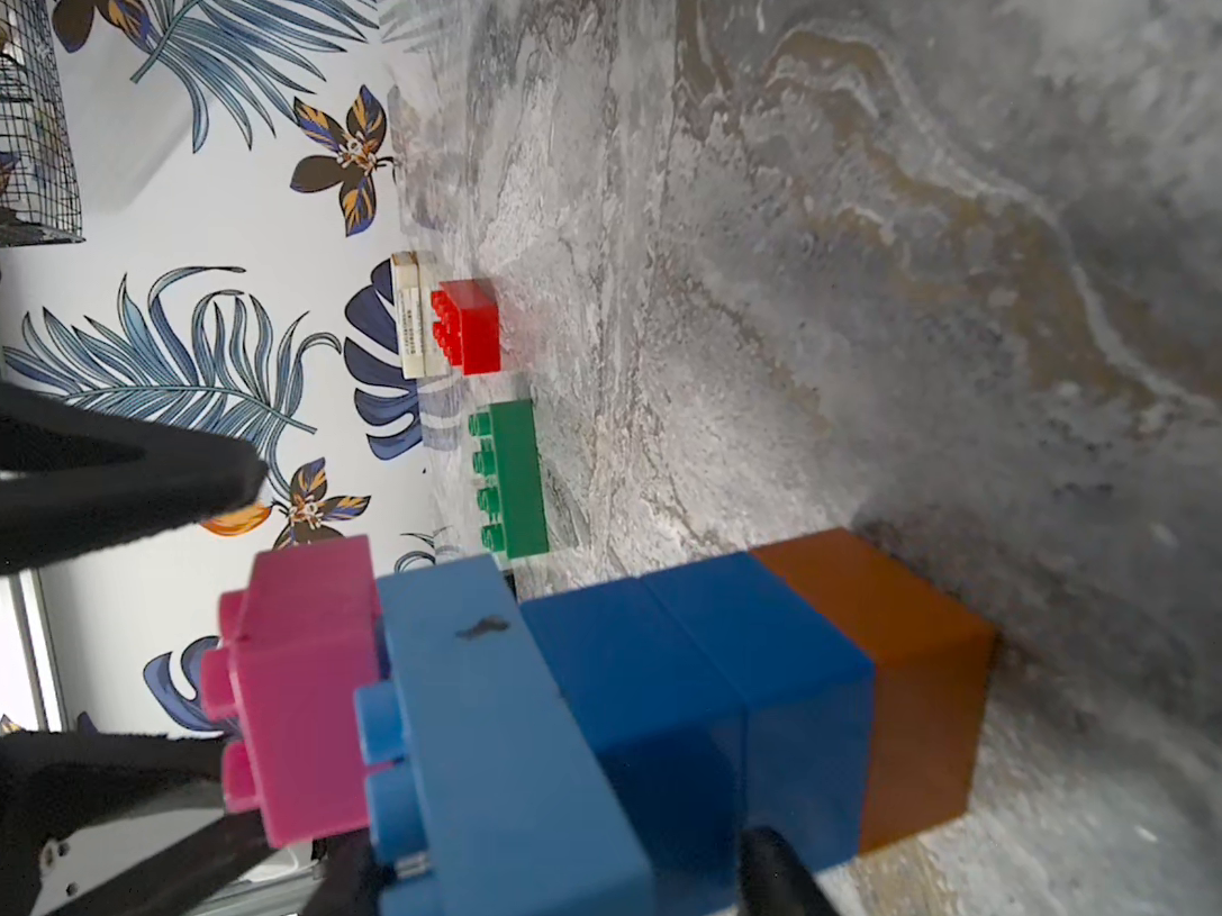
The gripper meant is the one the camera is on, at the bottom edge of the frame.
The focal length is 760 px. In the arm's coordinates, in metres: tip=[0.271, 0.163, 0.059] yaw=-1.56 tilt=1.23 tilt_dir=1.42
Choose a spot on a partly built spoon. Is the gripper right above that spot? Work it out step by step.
Partly built spoon: at (696, 698)
Going straight down, the gripper lands at: (947, 765)
Error right in the image ≈ 0.002 m
Error up in the image ≈ 0.023 m
Image right, in the arm's axes = (cos(yaw), sin(yaw)) = (cos(-1.56), sin(-1.56)) = (0.011, -1.000)
Image up, in the arm's axes = (-sin(yaw), cos(yaw)) = (1.000, 0.011)
Move = error right × image right + error up × image up = 0.002 × (0.011, -1.000) + 0.023 × (1.000, 0.011) = (0.023, -0.002) m
Goal = tip + move = (0.271, 0.163) + (0.023, -0.002) = (0.294, 0.161) m
Distance to move = √(0.023² + (-0.002)²) = 0.023 m
Lined up (within 0.02 m)? 0.023 ≥ 0.02, so no
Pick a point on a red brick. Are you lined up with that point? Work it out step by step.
Red brick: at (469, 324)
Going straight down, the gripper lands at: (947, 765)
Error right in the image ≈ -0.286 m
Error up in the image ≈ 0.019 m
Image right, in the arm's axes = (cos(yaw), sin(yaw)) = (cos(-1.56), sin(-1.56)) = (0.011, -1.000)
Image up, in the arm's axes = (-sin(yaw), cos(yaw)) = (1.000, 0.011)
Move = error right × image right + error up × image up = -0.286 × (0.011, -1.000) + 0.019 × (1.000, 0.011) = (0.016, 0.286) m
Goal = tip + move = (0.271, 0.163) + (0.016, 0.286) = (0.287, 0.449) m
Distance to move = √(0.016² + 0.286²) = 0.286 m
Lined up (within 0.02 m)? 0.286 ≥ 0.02, so no
